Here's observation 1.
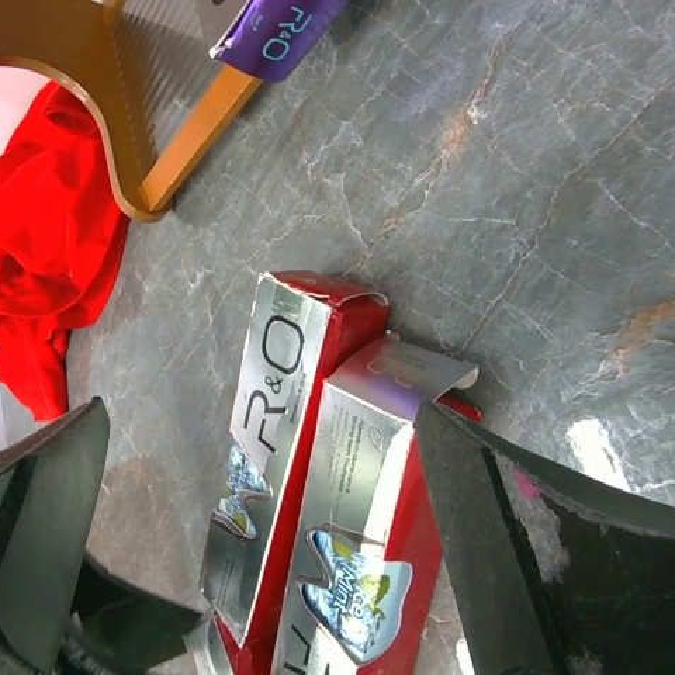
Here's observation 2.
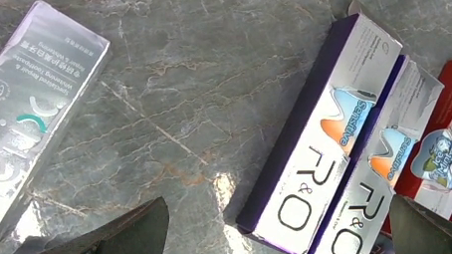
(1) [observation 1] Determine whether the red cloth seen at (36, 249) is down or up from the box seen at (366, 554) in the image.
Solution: up
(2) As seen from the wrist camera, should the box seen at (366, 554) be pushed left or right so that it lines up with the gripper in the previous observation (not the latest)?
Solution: left
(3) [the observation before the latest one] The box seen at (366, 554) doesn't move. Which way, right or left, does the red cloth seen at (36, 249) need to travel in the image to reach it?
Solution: right
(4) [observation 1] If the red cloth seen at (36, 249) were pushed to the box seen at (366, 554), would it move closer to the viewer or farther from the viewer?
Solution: closer
